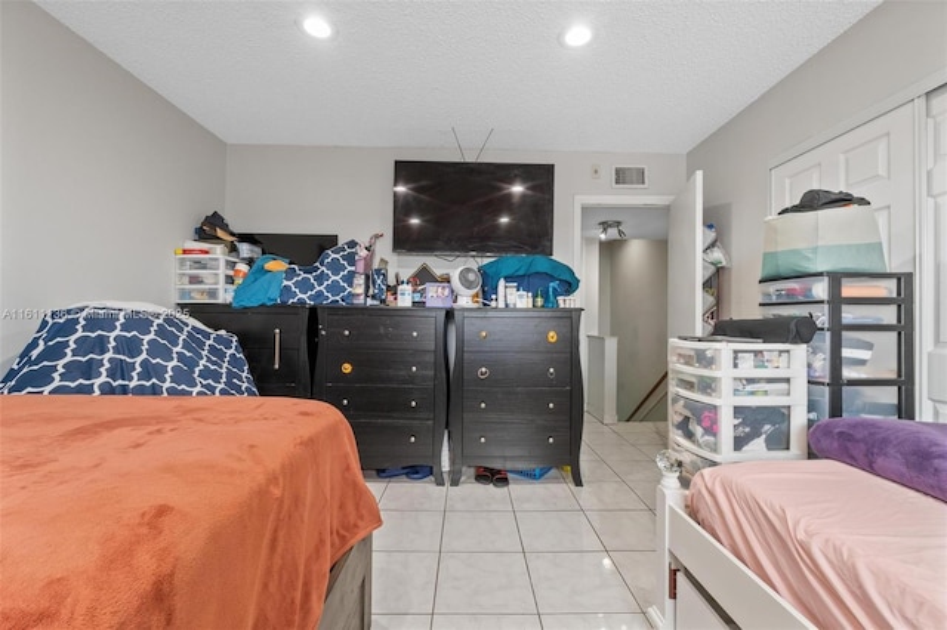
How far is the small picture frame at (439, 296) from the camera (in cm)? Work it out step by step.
Edges: (424, 295), (453, 295)
Actual span ~ 19.0 cm
Span in the image = 453 - 424 = 29 px
Focal length ~ 380 px
Depth = focal length * actual span / span in the image = 380 * 19.0 / 29 = 249.0 cm
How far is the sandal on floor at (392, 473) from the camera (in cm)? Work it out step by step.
Edges: (375, 473), (414, 471)
Actual span ~ 25.9 cm
Span in the image = sqrt((414 - 375)**2 + (473 - 471)**2) = 39 px
Depth = focal length * actual span / span in the image = 380 * 25.9 / 39 = 252.4 cm
